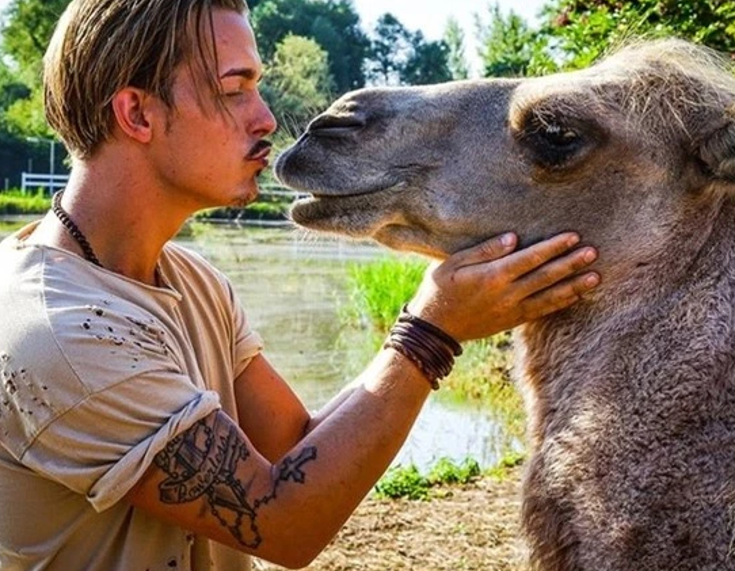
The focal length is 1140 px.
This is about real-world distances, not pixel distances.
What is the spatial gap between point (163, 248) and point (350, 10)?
5531 cm

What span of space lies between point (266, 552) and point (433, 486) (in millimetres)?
4945

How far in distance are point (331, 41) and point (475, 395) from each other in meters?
40.7

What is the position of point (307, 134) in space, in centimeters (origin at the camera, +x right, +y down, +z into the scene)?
(-16, -41, 307)

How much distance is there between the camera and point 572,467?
2794 mm

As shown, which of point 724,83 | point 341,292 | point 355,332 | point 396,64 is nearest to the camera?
point 724,83

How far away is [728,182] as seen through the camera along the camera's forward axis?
9.30 ft

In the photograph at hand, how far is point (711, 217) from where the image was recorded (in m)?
2.91

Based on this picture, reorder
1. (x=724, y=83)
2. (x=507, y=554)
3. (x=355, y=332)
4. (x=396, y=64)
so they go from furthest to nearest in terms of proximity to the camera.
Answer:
(x=396, y=64)
(x=355, y=332)
(x=507, y=554)
(x=724, y=83)

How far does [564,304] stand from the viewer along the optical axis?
288 cm

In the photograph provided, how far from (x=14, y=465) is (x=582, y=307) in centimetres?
145

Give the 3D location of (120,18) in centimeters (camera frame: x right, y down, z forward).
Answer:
(-59, -64, 273)

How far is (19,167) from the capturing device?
29585 mm

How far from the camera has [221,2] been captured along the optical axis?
9.43 feet

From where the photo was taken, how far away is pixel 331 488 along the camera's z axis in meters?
2.53

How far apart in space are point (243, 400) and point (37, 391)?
93 cm

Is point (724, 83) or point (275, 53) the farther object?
point (275, 53)

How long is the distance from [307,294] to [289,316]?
2.69m

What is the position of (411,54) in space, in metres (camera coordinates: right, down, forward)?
(2.10, -10.98, 53.95)

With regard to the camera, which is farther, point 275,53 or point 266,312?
point 275,53

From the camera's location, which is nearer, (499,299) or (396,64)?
(499,299)

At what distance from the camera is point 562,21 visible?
6926 millimetres

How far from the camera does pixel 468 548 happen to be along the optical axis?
19.8 ft
